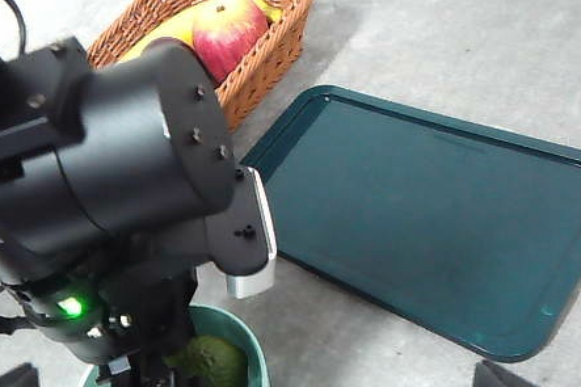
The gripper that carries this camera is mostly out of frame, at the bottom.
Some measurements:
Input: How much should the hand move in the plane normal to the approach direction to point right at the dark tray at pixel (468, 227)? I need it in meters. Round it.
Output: right: 0.14m and down: 0.07m
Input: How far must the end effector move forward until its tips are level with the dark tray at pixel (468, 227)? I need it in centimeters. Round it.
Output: 27cm
